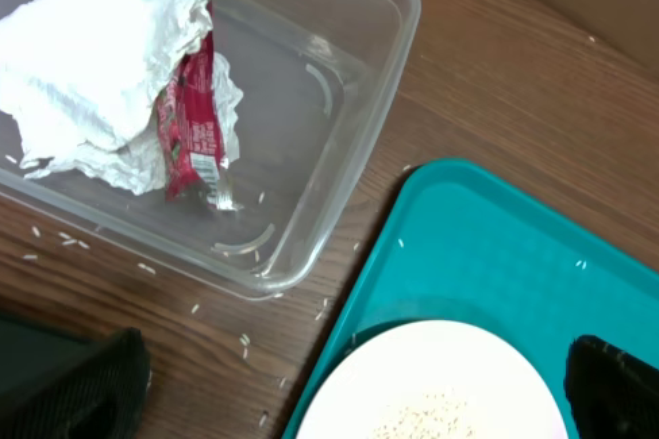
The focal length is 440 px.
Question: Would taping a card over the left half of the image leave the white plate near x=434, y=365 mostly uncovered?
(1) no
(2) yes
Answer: 2

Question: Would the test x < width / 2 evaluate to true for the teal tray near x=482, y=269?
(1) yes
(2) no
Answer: 2

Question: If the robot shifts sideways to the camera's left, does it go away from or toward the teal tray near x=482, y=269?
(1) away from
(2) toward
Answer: 1

